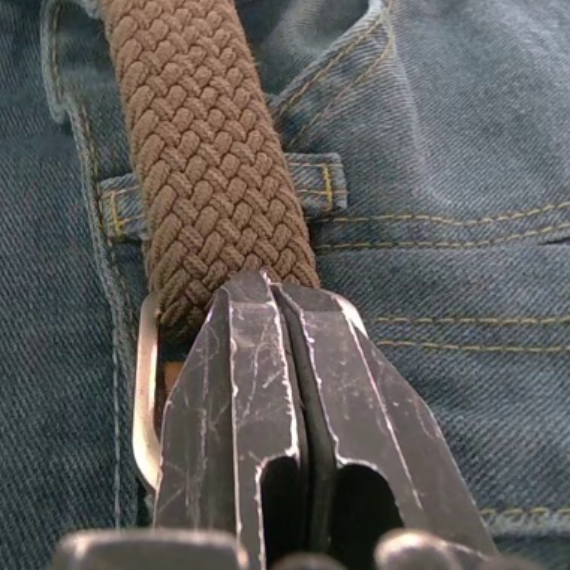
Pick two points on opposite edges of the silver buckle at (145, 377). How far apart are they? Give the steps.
Real size ≈ 3.0 cm
Endpoints: (145, 299), (147, 488)
Apparent size = √((147 − 145)² + (488 − 299)²) = 189 px
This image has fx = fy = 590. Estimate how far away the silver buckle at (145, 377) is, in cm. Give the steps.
Depth = focal length × real size ÷ apparent size = 590 × 3.0 ÷ 189 = 9.4 cm
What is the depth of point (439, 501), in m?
0.055
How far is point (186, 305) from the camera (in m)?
0.097
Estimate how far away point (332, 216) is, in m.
0.127
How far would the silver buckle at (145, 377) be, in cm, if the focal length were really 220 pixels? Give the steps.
Depth = focal length × real size ÷ apparent size = 220 × 3.0 ÷ 189 = 3.5 cm
